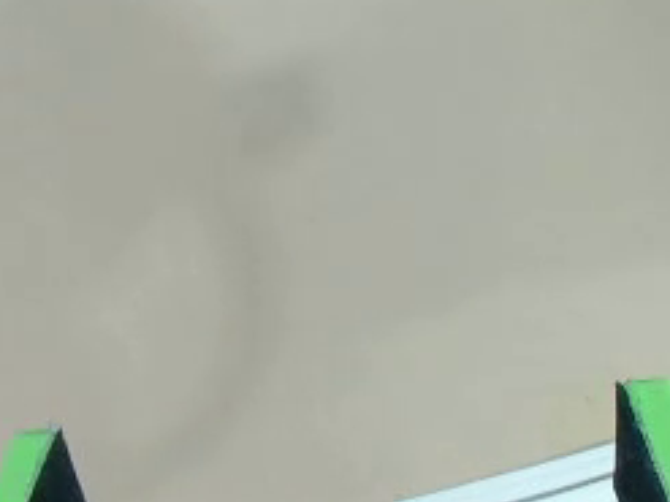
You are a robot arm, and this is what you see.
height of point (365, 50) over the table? It's 0.0 cm up.
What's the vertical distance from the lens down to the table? It's 39.2 cm up.
